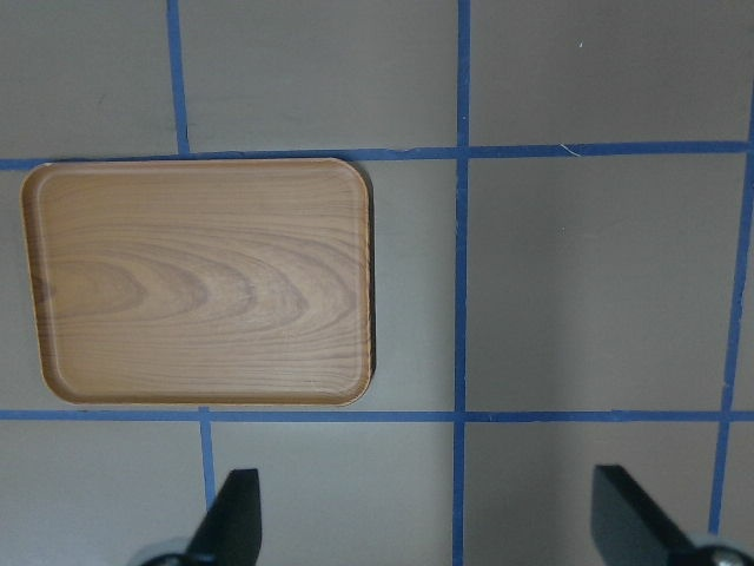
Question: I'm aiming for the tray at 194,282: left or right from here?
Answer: For the tray at 194,282, it's left.

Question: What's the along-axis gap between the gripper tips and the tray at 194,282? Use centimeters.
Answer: Something like 34.4cm.

